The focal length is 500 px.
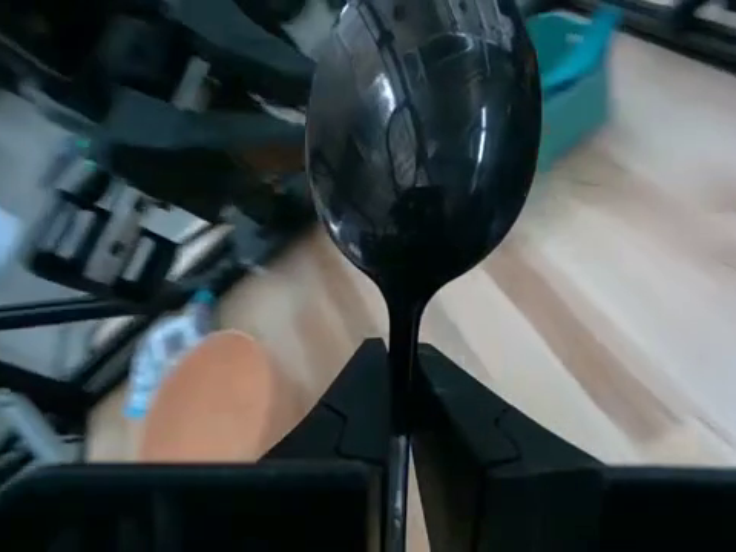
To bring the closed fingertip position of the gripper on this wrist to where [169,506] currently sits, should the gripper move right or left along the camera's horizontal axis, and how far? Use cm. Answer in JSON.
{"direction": "left", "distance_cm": 2.1}

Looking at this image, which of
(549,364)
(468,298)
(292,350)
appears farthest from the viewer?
(292,350)

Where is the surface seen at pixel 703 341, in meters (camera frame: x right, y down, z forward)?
(0.196, 0.038, 0.295)

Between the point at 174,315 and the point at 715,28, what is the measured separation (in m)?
0.57

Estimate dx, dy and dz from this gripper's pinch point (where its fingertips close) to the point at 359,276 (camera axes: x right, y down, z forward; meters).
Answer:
(-0.016, -0.018, 0.369)

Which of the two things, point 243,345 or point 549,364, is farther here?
point 243,345

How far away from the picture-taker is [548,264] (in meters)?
0.38

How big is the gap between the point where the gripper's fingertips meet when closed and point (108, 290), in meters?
0.15

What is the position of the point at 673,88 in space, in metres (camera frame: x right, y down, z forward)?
(0.236, -0.145, 0.387)

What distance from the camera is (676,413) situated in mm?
284

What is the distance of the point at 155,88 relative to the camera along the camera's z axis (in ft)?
0.63

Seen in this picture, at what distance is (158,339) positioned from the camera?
0.53 metres

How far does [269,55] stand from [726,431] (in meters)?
0.29

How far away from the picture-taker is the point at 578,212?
1.252 ft

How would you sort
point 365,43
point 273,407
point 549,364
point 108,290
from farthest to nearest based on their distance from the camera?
point 273,407 → point 549,364 → point 108,290 → point 365,43

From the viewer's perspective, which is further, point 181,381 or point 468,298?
point 181,381

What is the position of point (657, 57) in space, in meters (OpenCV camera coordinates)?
(0.235, -0.178, 0.409)

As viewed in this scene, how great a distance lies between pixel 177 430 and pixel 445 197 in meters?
0.42

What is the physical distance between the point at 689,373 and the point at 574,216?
0.458 feet

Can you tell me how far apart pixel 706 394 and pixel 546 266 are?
13.1cm

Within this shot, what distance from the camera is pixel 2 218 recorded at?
3606 millimetres

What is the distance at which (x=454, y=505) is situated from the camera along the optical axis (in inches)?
2.67

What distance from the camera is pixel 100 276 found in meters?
0.20

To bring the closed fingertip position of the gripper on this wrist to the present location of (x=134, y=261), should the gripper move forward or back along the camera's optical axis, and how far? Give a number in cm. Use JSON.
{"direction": "forward", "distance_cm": 10.5}

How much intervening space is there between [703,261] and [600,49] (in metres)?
0.16

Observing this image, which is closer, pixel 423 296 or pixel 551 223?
pixel 423 296

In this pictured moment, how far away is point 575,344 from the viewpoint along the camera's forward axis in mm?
335
